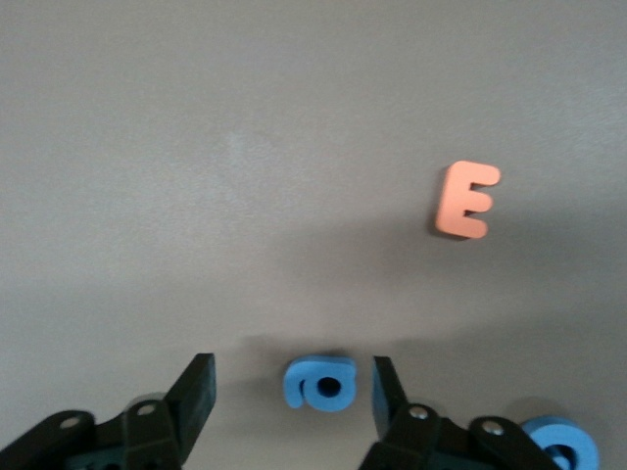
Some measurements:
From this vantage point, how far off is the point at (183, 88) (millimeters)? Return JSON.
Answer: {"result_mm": 178}
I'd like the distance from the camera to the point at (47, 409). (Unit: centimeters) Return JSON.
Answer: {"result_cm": 19.6}
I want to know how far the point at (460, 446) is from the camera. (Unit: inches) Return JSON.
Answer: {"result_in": 4.1}
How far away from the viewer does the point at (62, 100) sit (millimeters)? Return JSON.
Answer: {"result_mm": 184}
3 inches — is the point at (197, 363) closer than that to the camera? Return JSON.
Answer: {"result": false}
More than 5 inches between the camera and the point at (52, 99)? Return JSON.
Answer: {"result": true}
